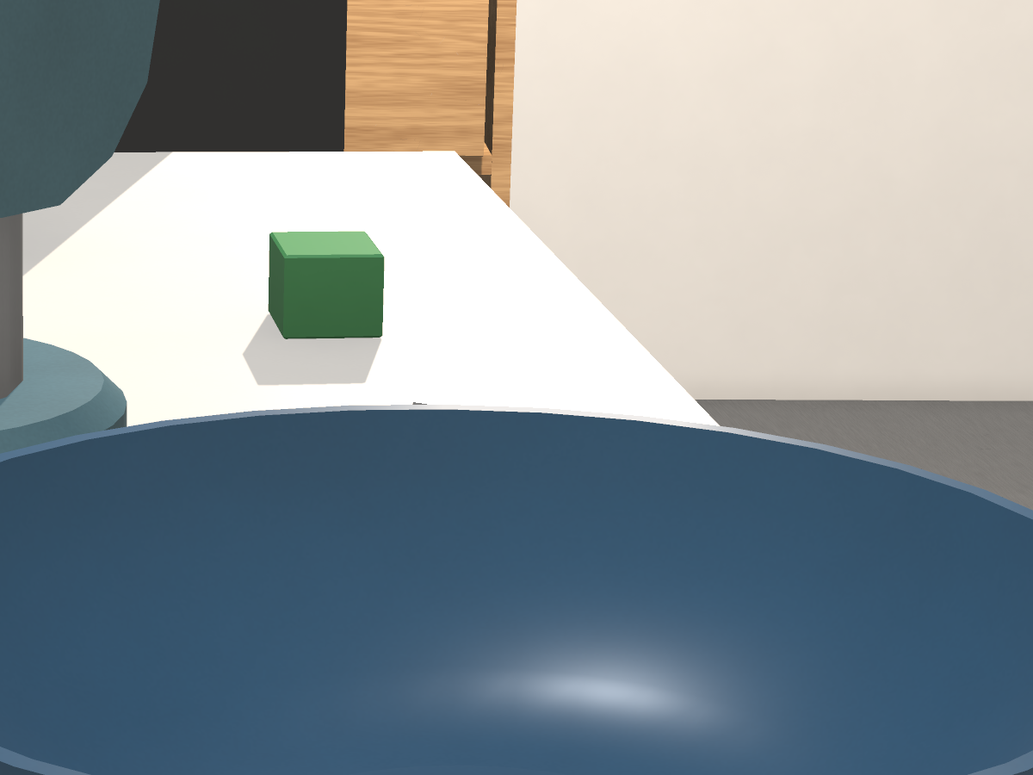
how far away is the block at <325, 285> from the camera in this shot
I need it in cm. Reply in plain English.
I'd estimate 75.3 centimetres.
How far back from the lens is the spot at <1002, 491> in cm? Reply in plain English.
359.5 centimetres.
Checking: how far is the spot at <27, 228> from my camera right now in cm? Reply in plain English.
Around 86.0 centimetres.
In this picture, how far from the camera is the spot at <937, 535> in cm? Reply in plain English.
Roughly 49.5 centimetres from the viewpoint.
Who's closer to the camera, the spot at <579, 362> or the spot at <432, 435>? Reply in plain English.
The closer one is the spot at <432, 435>.
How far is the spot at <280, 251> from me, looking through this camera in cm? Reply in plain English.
75.6 centimetres from the camera.
